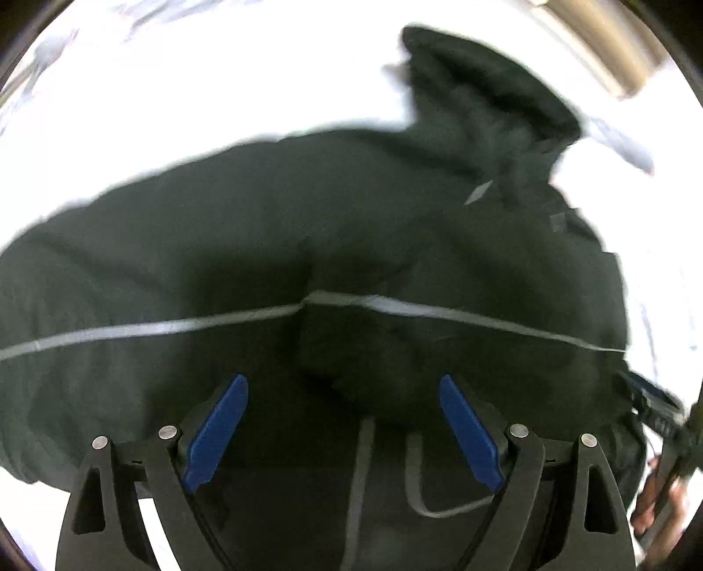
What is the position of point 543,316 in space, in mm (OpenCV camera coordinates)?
(155, 13, 174)

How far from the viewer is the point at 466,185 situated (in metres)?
0.19

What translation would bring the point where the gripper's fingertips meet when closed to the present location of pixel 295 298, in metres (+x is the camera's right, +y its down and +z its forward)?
(-0.026, -0.035, 0.006)

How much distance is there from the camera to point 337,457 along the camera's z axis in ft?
0.39

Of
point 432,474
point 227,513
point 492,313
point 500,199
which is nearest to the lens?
point 227,513

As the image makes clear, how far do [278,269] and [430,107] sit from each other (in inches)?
8.18

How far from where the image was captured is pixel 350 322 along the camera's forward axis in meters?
0.14

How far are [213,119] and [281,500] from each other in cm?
27.0

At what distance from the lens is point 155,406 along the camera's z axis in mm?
100

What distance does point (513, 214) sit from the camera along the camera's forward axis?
19.8 centimetres

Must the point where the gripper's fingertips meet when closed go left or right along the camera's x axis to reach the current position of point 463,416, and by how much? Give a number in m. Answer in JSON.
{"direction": "right", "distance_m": 0.043}

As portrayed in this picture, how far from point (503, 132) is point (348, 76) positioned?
0.18 m

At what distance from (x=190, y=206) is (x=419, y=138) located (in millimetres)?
177

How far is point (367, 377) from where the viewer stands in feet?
0.43

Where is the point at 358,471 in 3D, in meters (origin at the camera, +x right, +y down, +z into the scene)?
(0.006, 0.088, 0.118)

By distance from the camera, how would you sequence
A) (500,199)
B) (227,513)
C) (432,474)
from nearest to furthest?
(227,513)
(432,474)
(500,199)

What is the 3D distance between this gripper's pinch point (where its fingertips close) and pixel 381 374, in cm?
1.8

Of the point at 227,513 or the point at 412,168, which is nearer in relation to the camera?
the point at 227,513

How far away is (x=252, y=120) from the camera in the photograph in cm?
18.0

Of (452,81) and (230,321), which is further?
(452,81)

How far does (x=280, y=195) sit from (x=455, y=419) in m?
0.15

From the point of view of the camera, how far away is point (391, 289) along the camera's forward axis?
151 millimetres

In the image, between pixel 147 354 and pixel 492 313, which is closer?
pixel 147 354

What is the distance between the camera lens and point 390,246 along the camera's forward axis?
0.521 feet

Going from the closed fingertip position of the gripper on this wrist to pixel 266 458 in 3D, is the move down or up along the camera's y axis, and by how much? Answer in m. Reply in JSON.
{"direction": "down", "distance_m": 0.041}

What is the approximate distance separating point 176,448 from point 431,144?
245 mm

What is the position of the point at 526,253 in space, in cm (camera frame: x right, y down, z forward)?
(14.8, -3.7, 18.7)
